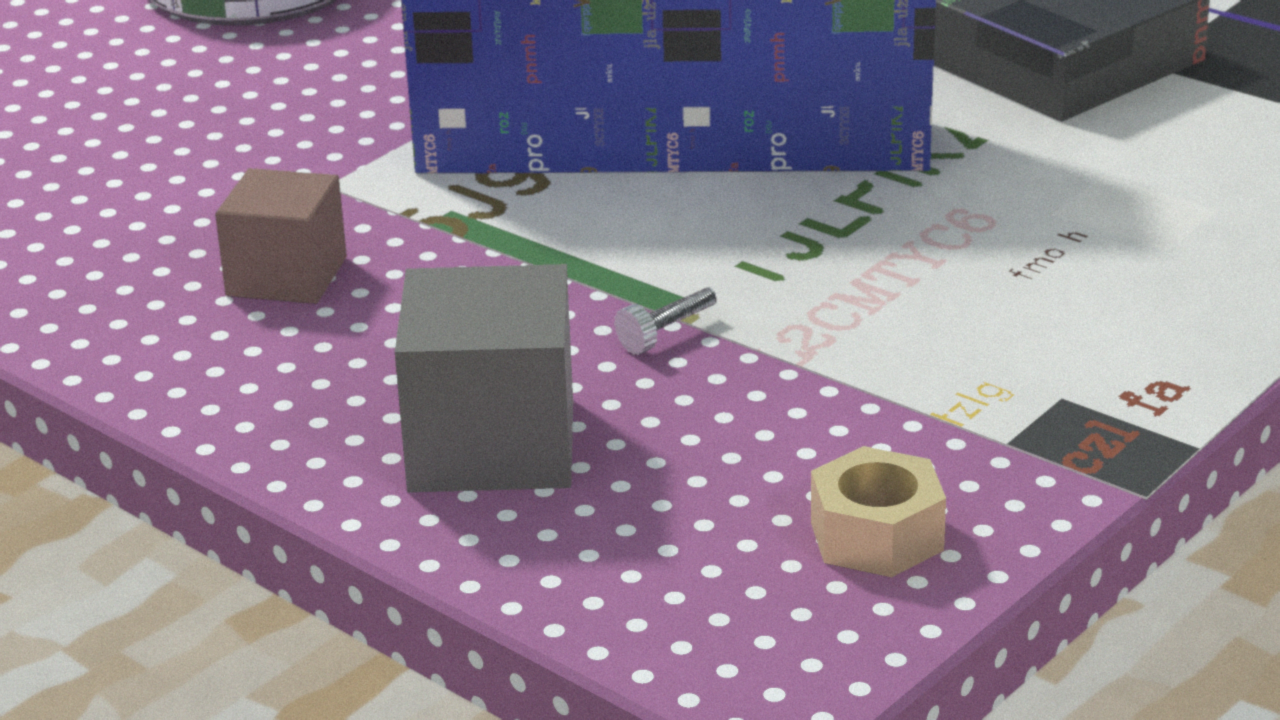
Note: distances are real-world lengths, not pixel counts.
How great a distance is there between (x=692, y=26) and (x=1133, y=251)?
0.158m

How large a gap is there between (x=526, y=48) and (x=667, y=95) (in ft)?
0.159

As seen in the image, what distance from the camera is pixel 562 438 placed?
0.718m

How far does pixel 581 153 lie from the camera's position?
880 mm

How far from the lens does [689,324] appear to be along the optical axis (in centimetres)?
79.8

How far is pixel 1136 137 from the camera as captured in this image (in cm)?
89.5

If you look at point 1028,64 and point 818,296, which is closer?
point 818,296

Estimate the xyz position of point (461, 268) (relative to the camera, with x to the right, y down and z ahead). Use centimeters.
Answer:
(-5.0, -2.6, 74.1)

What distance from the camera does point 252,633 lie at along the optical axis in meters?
2.059

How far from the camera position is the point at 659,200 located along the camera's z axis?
0.866 metres

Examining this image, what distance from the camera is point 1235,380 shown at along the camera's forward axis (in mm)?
763

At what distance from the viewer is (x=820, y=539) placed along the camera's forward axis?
69.5 centimetres

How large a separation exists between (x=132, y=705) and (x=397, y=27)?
1106 mm

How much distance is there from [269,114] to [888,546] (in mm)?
343

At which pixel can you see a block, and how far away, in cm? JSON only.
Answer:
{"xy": [281, 235], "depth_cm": 80.5}

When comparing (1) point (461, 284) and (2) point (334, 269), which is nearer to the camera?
(1) point (461, 284)

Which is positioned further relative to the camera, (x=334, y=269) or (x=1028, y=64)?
(x=1028, y=64)

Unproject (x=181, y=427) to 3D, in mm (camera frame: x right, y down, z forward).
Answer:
(-131, 19, 758)
